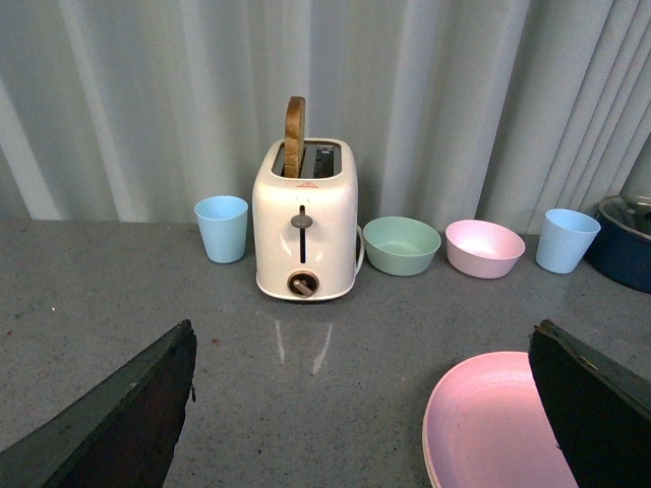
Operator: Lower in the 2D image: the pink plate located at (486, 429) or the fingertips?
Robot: The pink plate located at (486, 429) is lower in the 2D image.
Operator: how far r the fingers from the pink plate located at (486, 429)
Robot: Something like 352 mm.
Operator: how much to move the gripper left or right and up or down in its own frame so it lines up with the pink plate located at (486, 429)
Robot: Move 146 mm to the right and 272 mm down.
